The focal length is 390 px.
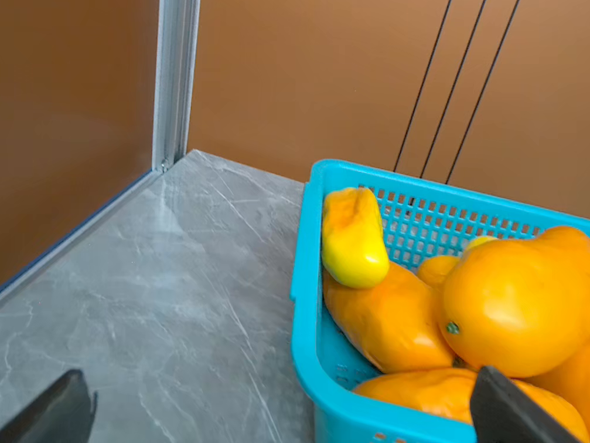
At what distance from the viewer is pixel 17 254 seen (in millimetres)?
381

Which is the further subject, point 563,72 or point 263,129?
point 263,129

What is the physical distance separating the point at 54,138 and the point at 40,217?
7.7 centimetres

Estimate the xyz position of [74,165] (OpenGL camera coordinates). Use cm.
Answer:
(-24.1, 5.9, -41.8)

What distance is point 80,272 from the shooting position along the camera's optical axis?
35.8 centimetres

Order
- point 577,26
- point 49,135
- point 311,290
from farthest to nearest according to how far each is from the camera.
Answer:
point 577,26 > point 49,135 > point 311,290

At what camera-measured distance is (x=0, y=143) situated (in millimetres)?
319

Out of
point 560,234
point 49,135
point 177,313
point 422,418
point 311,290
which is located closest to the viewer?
point 422,418

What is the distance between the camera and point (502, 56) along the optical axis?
1.542ft

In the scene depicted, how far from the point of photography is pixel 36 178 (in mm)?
373

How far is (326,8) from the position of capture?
1.576ft

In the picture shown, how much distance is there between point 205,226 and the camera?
0.447m

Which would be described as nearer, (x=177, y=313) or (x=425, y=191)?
(x=177, y=313)

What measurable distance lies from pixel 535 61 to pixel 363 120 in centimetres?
21.7

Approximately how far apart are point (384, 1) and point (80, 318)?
45.5 cm

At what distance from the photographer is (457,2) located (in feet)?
1.477

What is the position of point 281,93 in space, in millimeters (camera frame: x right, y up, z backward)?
(-20, 174, -547)

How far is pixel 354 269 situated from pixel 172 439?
157 mm

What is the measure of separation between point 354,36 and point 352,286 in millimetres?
328

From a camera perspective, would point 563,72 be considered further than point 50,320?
Yes

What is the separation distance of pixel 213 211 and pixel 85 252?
14.6cm

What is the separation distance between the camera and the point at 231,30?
51.8 cm

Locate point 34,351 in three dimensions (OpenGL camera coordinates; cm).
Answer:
(-18.7, -8.5, -29.0)
